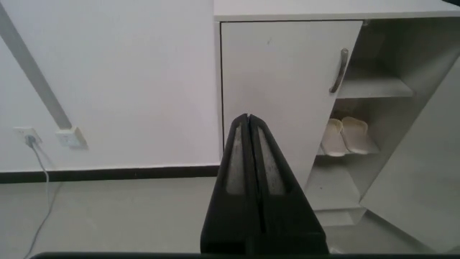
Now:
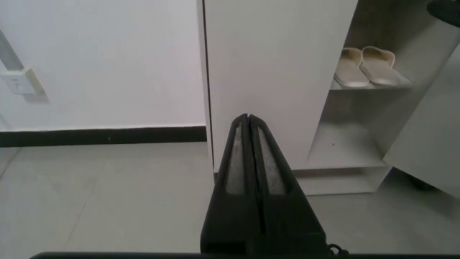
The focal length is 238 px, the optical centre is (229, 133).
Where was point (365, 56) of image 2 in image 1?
[345, 124]
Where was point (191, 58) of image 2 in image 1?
[206, 118]
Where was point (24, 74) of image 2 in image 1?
[73, 132]
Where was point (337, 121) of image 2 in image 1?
[325, 165]
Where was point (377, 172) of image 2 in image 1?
[356, 210]
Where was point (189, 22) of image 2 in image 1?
[206, 95]
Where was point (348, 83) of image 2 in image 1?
[329, 152]
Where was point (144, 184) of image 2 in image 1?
[167, 217]
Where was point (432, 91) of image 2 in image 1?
[391, 162]
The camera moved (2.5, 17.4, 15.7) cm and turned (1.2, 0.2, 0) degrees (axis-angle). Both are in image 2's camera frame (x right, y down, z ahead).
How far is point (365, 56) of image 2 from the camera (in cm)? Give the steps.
Match in image 1: (345, 124)
Lens distortion: small
With the camera's turn undone = (345, 124) rotated by (-1.2, -0.2, 0) degrees = (344, 129)
Disparity in y = 129 - 56 = 73 px
Pixels from centre = 129 - 133 = -4 px
Depth = (focal length * move down - pixels from centre * move ahead) / disparity = (238 * 17.4 - (-4) * 15.7) / 73 = (4141.2 - (-62.8)) / 73 = 4204 / 73 = 57.6 cm
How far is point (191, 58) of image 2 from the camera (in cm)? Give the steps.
Match in image 1: (206, 118)
Lens distortion: small
With the camera's turn undone = (206, 118) rotated by (-1.2, -0.2, 0) degrees = (205, 123)
Disparity in y = 123 - 58 = 65 px
Pixels from centre = 123 - 133 = -10 px
Depth = (focal length * move down - pixels from centre * move ahead) / disparity = (238 * 17.4 - (-10) * 15.7) / 65 = (4141.2 - (-157)) / 65 = 4298.2 / 65 = 66.1 cm
